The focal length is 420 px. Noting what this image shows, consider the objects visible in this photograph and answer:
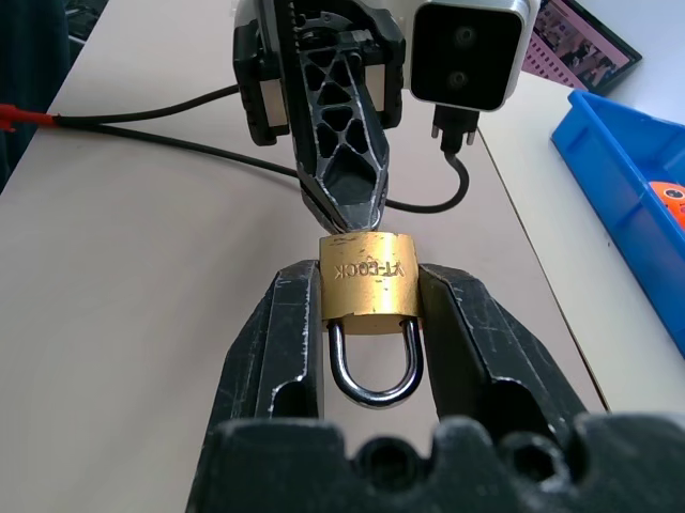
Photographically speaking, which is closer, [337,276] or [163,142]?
[337,276]

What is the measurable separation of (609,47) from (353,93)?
0.848 m

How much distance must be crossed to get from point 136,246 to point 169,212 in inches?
1.23

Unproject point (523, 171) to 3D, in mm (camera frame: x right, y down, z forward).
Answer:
(194, -87, 447)

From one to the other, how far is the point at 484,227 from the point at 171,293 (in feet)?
0.827

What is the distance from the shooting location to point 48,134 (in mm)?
255

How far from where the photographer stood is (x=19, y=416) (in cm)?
16.5

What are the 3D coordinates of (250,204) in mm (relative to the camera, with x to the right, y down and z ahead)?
(-58, -32, 278)

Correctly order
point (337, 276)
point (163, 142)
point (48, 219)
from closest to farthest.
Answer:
point (337, 276), point (48, 219), point (163, 142)

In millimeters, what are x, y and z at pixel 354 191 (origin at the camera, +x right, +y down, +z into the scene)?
(4, -18, 120)

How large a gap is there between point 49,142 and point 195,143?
84 millimetres

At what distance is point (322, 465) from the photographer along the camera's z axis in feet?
0.153

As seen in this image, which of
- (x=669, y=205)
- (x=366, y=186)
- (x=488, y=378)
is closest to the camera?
(x=488, y=378)

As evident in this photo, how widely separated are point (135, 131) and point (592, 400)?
0.347m

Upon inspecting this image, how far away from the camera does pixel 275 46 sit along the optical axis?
0.426 ft

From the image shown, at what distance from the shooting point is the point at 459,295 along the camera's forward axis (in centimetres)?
7.8

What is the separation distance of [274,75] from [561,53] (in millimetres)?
889

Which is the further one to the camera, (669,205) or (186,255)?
(669,205)

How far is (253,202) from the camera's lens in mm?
279

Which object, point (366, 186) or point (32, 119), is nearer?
point (366, 186)

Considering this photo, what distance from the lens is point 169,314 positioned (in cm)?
21.3

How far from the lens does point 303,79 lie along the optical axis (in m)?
0.127

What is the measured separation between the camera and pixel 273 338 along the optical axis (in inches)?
2.67
